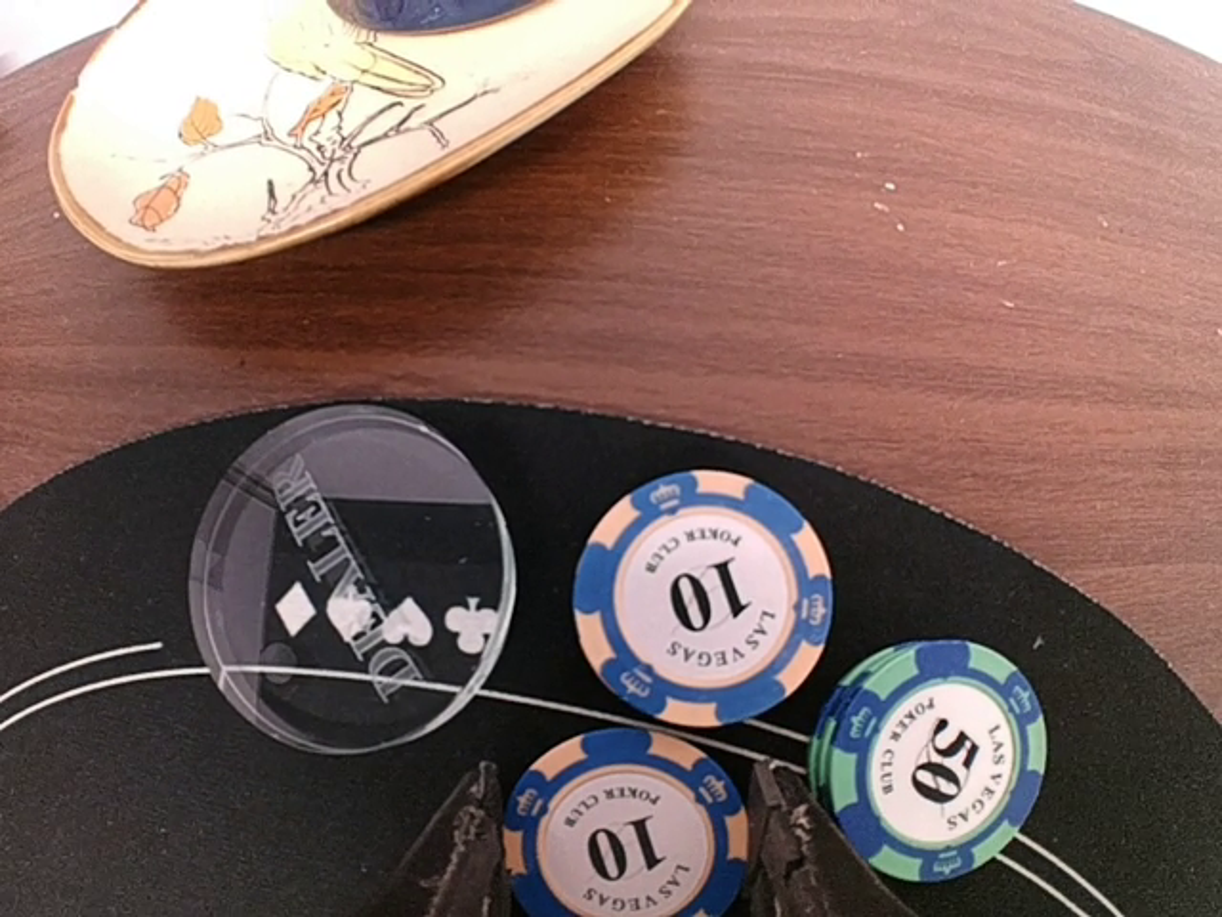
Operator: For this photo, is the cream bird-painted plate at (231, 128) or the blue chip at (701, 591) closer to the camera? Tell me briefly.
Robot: That's the blue chip.
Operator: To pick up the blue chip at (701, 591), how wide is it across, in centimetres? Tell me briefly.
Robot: Probably around 3.9 cm.
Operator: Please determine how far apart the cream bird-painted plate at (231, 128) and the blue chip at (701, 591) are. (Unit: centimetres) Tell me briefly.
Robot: My estimate is 16.8 cm.
